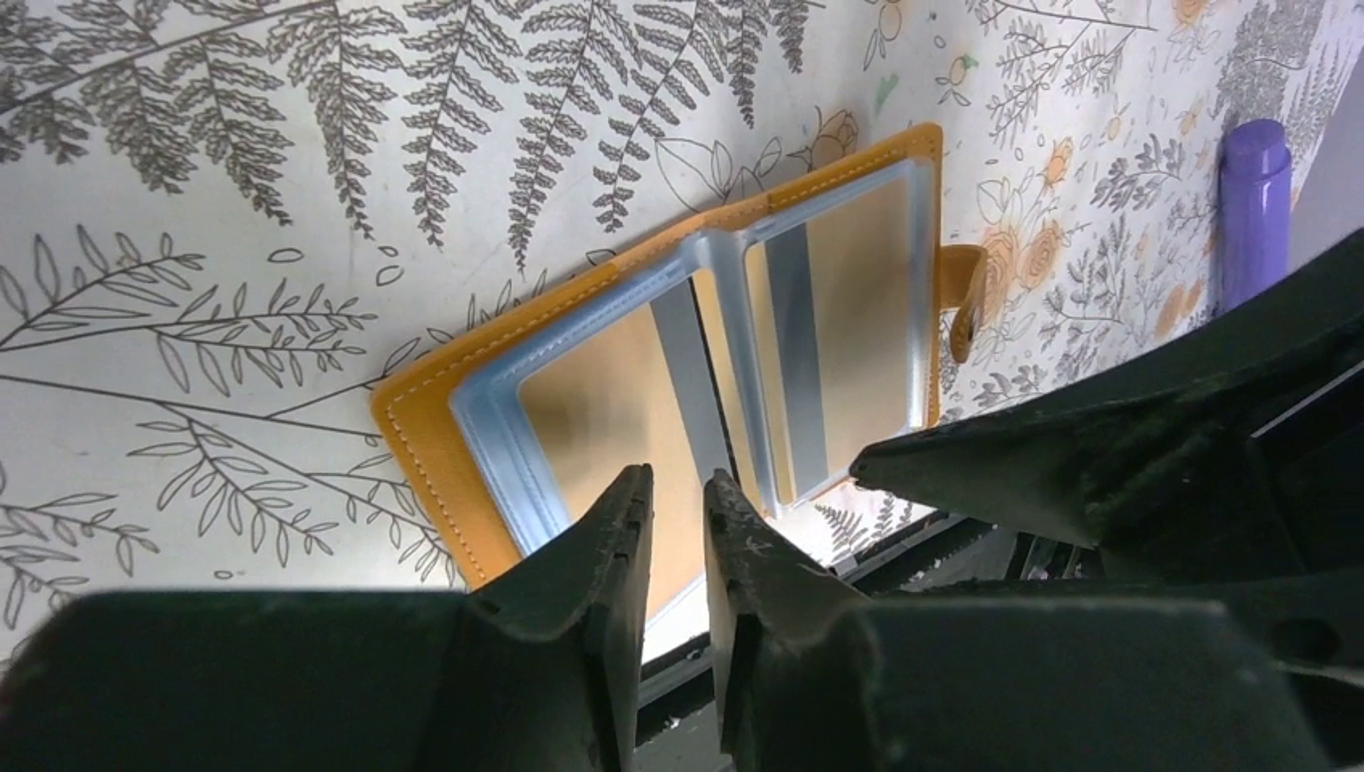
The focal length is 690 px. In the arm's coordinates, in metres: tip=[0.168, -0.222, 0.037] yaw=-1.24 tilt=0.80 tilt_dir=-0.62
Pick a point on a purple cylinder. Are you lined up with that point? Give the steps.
Purple cylinder: at (1257, 160)
Spot straight below the gripper: (622, 446)
Gap right in the image ≈ 0.417 m
Gap up in the image ≈ 0.036 m
Image right, in the arm's axes = (cos(yaw), sin(yaw)) = (cos(-1.24), sin(-1.24)) = (0.325, -0.946)
Image up, in the arm's axes = (-sin(yaw), cos(yaw)) = (0.946, 0.325)
Move = gap right × image right + gap up × image up = 0.417 × (0.325, -0.946) + 0.036 × (0.946, 0.325) = (0.170, -0.383) m
Target = tip + move = (0.168, -0.222) + (0.170, -0.383) = (0.338, -0.605) m
Distance to move = √(0.170² + (-0.383)²) = 0.419 m
Lined up (within 0.02 m)? 0.419 ≥ 0.02, so no
